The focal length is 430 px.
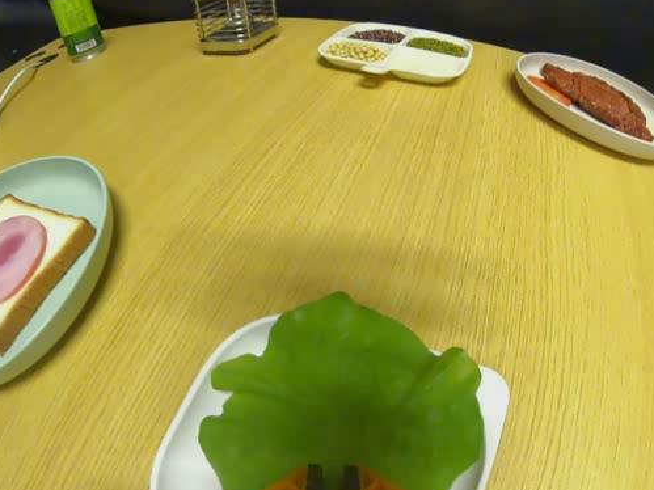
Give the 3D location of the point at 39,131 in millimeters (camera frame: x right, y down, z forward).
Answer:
(-326, -164, 399)

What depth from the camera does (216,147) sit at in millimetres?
339

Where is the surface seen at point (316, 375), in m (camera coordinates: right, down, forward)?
(-0.005, 0.061, 0.170)

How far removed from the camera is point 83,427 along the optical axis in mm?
181

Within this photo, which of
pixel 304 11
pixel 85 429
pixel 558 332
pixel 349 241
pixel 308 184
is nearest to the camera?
pixel 85 429

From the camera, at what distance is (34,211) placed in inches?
10.27

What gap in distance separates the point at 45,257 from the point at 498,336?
0.276m

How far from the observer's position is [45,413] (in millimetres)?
186

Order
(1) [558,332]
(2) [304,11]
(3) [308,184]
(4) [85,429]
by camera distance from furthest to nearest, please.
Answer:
(2) [304,11] > (3) [308,184] > (1) [558,332] > (4) [85,429]

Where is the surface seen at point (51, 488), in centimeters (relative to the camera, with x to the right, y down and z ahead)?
(-14.9, 13.8, 15.5)

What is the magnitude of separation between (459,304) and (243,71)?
380 mm

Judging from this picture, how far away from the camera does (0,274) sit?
22.3 centimetres

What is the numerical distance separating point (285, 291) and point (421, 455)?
0.420 ft

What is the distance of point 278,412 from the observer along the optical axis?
0.526ft

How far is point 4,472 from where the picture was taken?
15.7 centimetres

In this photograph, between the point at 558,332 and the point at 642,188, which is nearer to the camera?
the point at 558,332

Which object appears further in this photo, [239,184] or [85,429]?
[239,184]

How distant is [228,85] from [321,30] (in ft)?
0.677

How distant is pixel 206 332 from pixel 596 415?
21.8cm

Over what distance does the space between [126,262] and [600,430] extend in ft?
0.994

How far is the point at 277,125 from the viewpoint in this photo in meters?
0.357

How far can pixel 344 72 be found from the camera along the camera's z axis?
0.426 metres

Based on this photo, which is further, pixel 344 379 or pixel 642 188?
pixel 642 188
